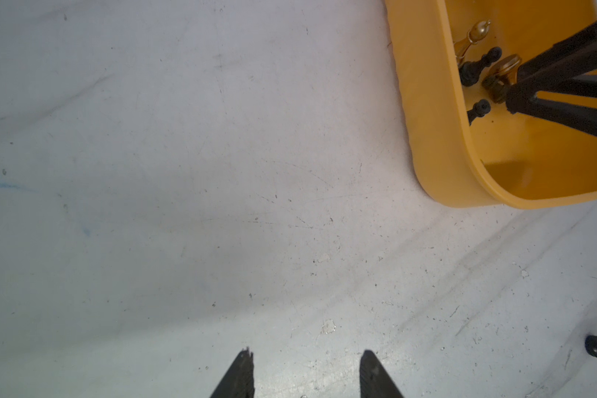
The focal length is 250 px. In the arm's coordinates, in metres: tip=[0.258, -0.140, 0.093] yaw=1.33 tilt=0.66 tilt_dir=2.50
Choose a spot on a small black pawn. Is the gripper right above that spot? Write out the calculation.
Small black pawn: at (471, 69)
Where the gripper would land: (265, 315)
Error right in the picture ≈ 0.180 m
Error up in the picture ≈ 0.193 m
Picture right, in the arm's axes = (cos(yaw), sin(yaw)) = (cos(1.33), sin(1.33)) = (0.238, 0.971)
Picture up, in the arm's axes = (-sin(yaw), cos(yaw)) = (-0.971, 0.238)
Move = error right · picture right + error up · picture up = 0.180 · (0.238, 0.971) + 0.193 · (-0.971, 0.238) = (-0.145, 0.221) m
New position = tip + move = (0.258, -0.140) + (-0.145, 0.221) = (0.113, 0.081) m
Length of the move = √((-0.145)² + 0.221²) = 0.264 m
Lined up (within 0.02 m)? 0.264 ≥ 0.02, so no
